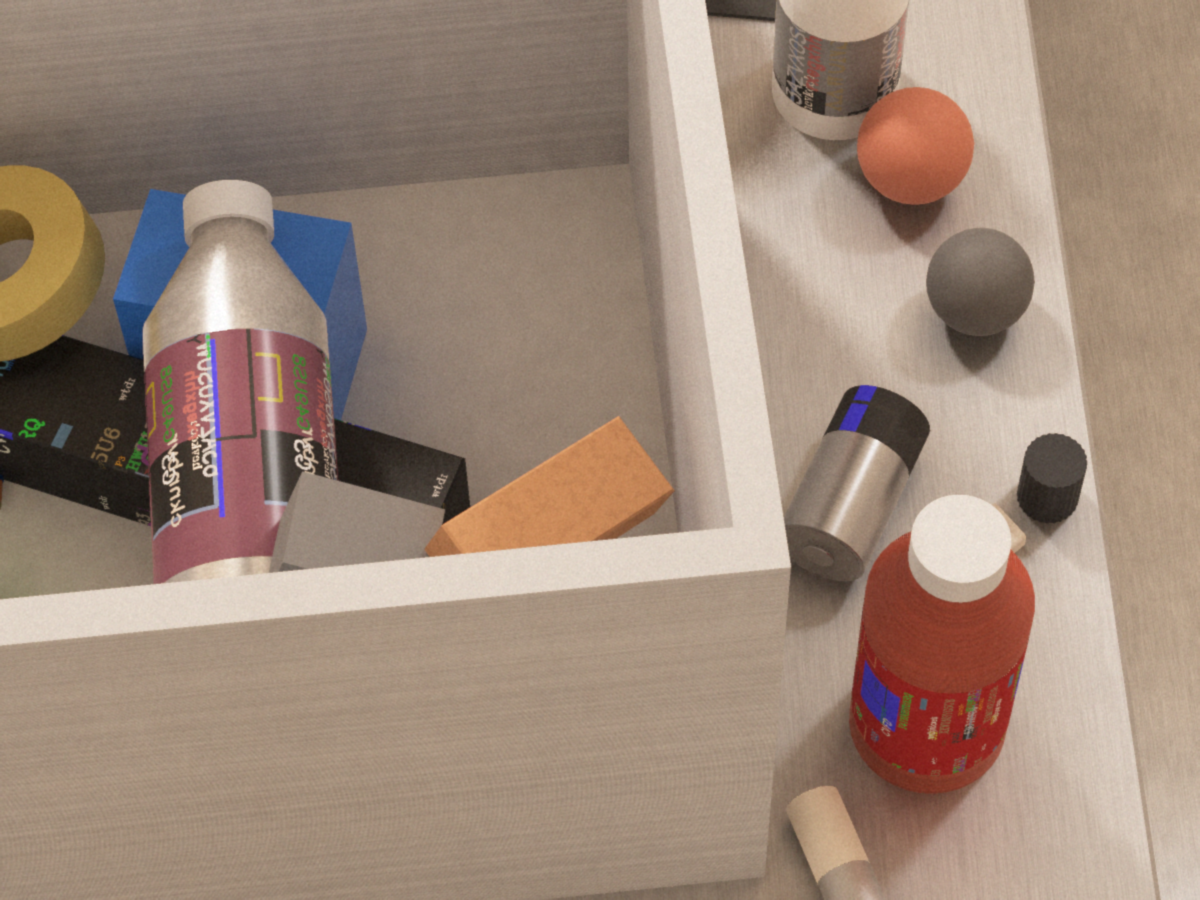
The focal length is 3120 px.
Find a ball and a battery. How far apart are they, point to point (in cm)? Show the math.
Ball: at (980, 281), depth ≈ 109.8 cm
Battery: at (854, 482), depth ≈ 106.2 cm
Gap in the image plane ≈ 8.5 cm
Depth gap = 109.8 - 106.2 = 3.6 cm
Total distance = √(gap in the image plane² + depth gap²) = √(8.5² + 3.6²) = 9.2 cm
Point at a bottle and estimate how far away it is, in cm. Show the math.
Pixel: (231, 391)
Edges: (145, 384), (330, 375)
Span in the image = √((330 - 145)² + (384 - 375)²) = 185 px
True span ≈ 6.0 cm
Distance = focal length × true span / span in the image = 3120 × 6.0 / 185 = 101.2 cm
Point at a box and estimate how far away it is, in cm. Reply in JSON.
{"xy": [564, 499], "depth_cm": 94.5}
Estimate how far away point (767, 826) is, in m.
0.99
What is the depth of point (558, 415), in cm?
111.1
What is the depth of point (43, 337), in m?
1.07
